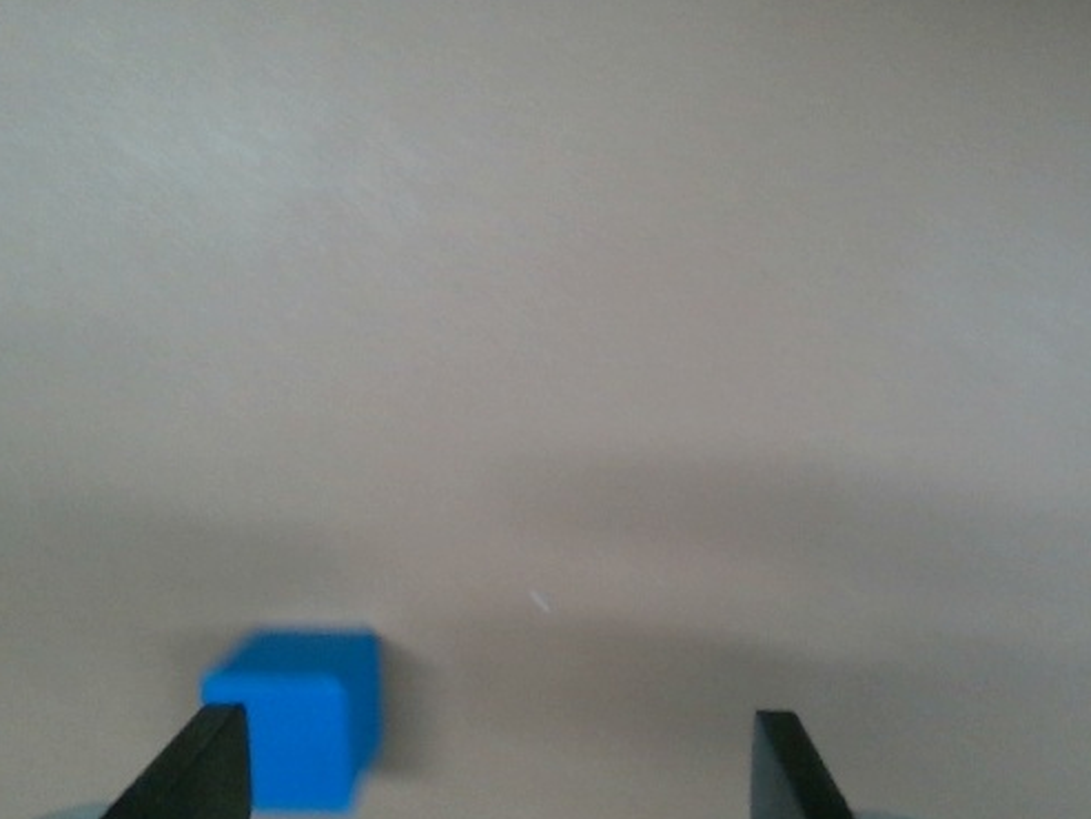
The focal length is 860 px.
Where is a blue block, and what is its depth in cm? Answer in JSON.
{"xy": [300, 718], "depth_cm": 28.6}
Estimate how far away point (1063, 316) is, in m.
0.322
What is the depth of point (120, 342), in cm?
32.4
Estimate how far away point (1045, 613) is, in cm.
33.4
